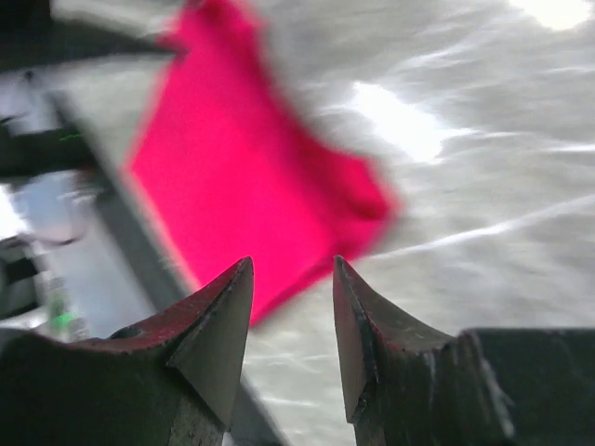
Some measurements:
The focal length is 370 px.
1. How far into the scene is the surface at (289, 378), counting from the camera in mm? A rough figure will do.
367 millimetres
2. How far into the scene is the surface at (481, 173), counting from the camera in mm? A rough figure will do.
200 millimetres
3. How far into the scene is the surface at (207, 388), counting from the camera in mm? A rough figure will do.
84 millimetres
